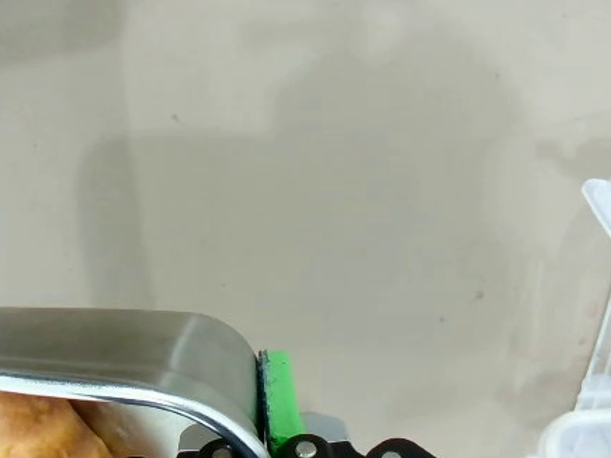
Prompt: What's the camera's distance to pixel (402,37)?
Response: Around 24.0 centimeters.

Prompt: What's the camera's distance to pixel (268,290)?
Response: Approximately 28.3 centimeters.

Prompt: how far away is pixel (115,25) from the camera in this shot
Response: 24.3 centimeters, roughly.

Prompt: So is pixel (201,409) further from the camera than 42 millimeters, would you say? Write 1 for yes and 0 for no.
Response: 1

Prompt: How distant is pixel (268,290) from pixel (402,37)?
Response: That's roughly 15.3 centimeters.

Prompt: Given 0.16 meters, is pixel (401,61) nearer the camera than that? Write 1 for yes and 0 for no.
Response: 0

